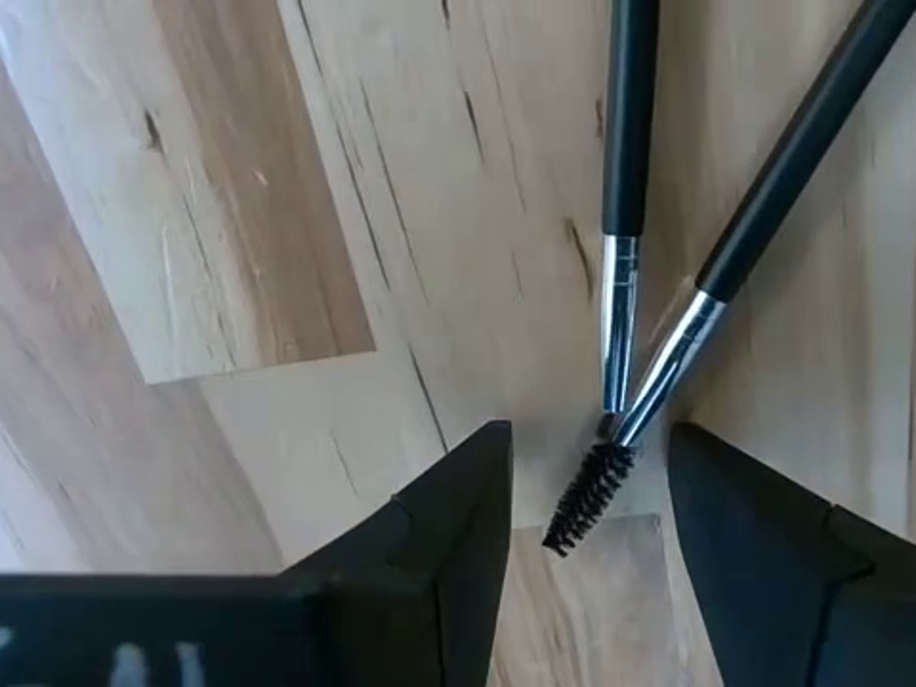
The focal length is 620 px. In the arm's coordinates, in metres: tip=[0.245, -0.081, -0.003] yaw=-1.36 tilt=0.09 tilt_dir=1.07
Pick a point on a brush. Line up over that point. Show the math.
Brush: at (791, 178)
Where the gripper would land: (603, 457)
Gap right in the picture ≈ 0.027 m
Gap up in the picture ≈ 0.048 m
Picture right, in the arm's axes = (cos(yaw), sin(yaw)) = (cos(-1.36), sin(-1.36)) = (0.209, -0.978)
Picture up, in the arm's axes = (-sin(yaw), cos(yaw)) = (0.978, 0.209)
Move = gap right * picture right + gap up * picture up = 0.027 * (0.209, -0.978) + 0.048 * (0.978, 0.209) = (0.053, -0.016) m
New position = tip + move = (0.245, -0.081) + (0.053, -0.016) = (0.298, -0.097) m
Distance to move = sqrt(0.053^2 + (-0.016)^2) = 0.055 m
Lined up before moving (within 0.02 m)? 0.055 >= 0.02, so no
